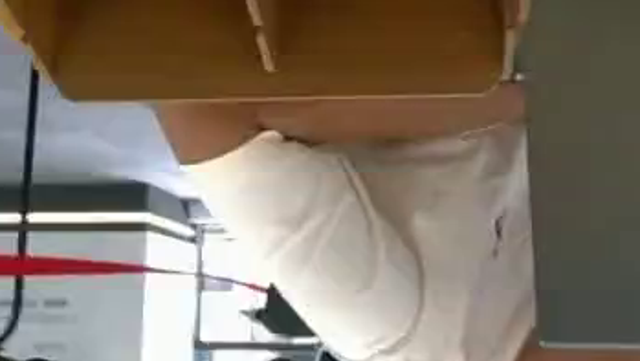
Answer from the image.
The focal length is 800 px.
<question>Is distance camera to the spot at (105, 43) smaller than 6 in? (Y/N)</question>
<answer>N</answer>
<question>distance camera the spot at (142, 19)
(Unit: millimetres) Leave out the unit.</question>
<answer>355</answer>
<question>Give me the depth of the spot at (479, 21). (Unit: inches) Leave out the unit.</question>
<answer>13.1</answer>
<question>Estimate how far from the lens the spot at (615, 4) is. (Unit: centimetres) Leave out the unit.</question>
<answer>46.0</answer>
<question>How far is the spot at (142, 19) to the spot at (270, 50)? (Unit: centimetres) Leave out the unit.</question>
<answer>6.7</answer>
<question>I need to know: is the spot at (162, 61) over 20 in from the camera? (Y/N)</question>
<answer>N</answer>
